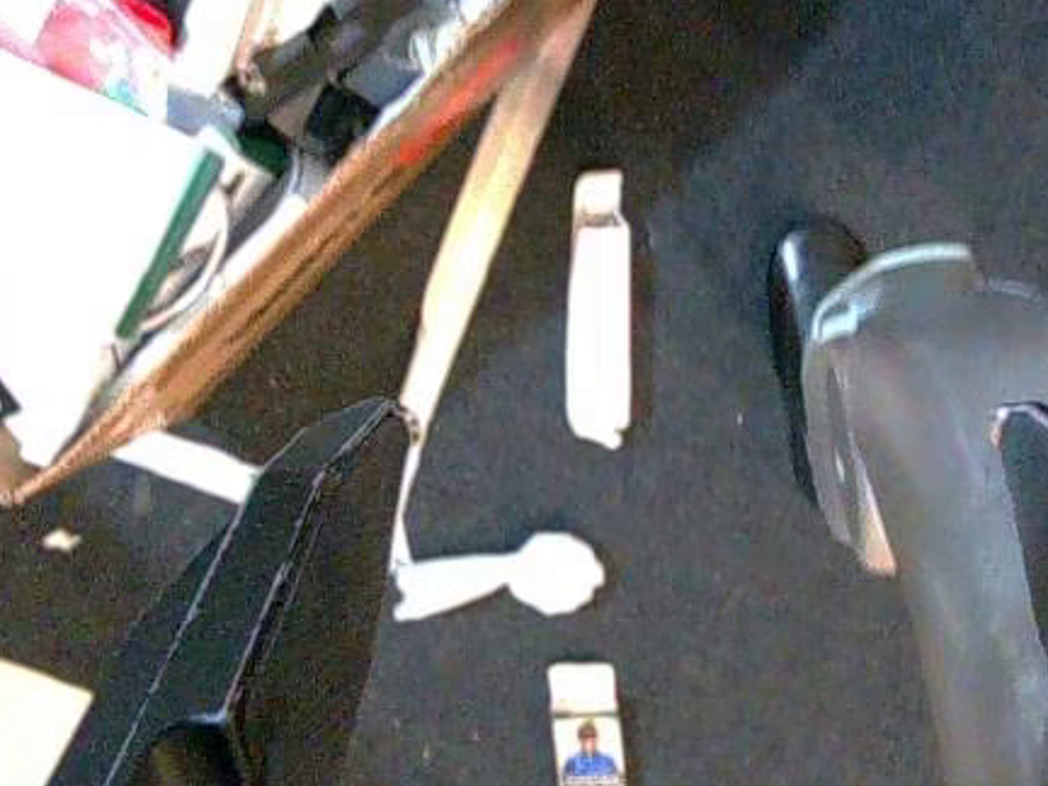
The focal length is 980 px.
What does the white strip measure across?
About 4.3 cm
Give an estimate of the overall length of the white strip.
About 17.5 cm
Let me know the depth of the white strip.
About 61.6 cm
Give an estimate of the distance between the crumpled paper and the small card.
About 16.0 cm
